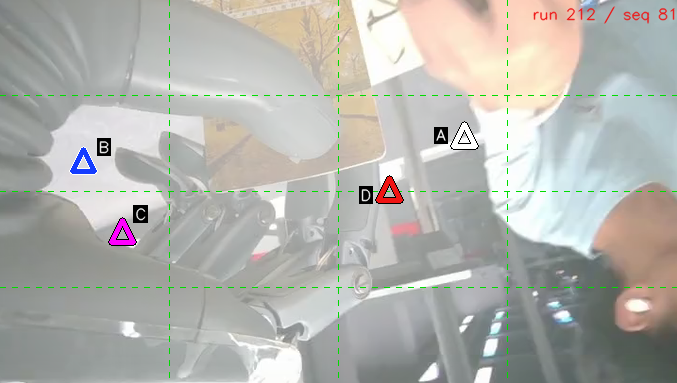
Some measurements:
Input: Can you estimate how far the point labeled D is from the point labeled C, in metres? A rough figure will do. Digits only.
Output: 2.4
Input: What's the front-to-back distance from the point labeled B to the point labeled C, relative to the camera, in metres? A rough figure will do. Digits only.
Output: 1.1
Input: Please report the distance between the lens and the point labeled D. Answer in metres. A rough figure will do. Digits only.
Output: 3.8
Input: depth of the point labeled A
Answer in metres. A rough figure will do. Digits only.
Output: 3.4
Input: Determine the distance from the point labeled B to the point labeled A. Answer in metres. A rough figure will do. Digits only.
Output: 2.7
